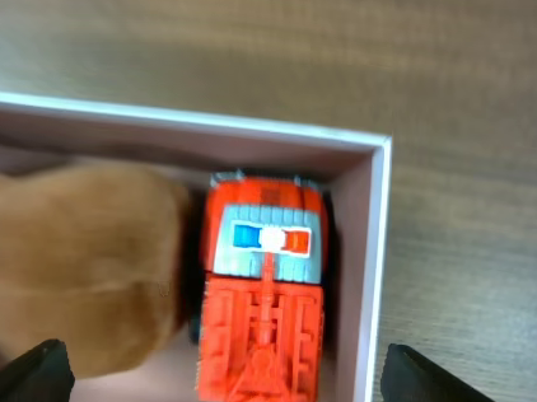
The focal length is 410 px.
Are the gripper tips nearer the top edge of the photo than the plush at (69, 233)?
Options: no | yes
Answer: no
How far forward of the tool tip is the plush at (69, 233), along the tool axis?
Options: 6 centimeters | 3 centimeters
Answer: 6 centimeters
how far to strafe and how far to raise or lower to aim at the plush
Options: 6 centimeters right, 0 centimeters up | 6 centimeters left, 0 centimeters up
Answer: 6 centimeters left, 0 centimeters up
